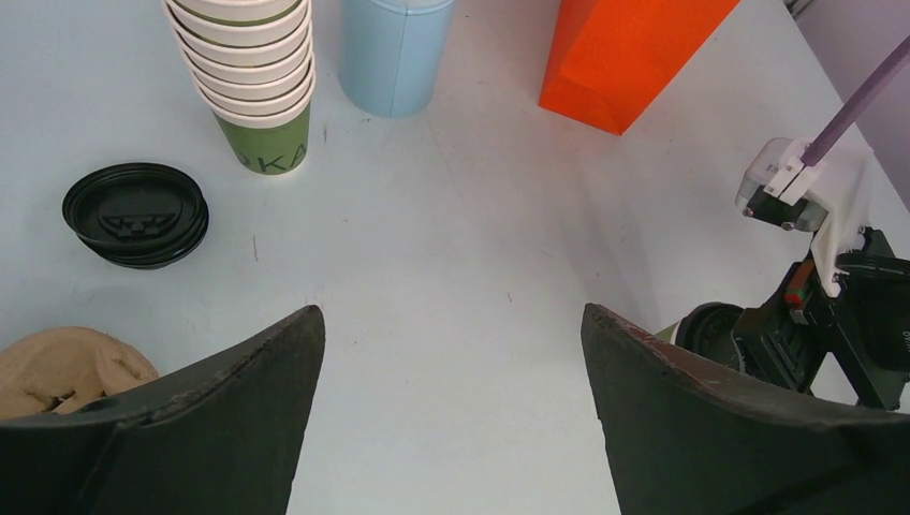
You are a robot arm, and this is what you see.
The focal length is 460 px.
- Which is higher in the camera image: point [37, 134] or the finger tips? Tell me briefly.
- In the camera image, point [37, 134] appears higher than the finger tips.
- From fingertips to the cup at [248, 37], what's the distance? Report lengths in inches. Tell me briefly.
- 9.1 in, roughly.
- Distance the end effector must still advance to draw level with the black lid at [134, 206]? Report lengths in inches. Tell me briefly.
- 7.4 in along the approach axis.
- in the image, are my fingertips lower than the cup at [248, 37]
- Yes.
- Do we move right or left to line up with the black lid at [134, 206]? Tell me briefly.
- From what I can see, left.
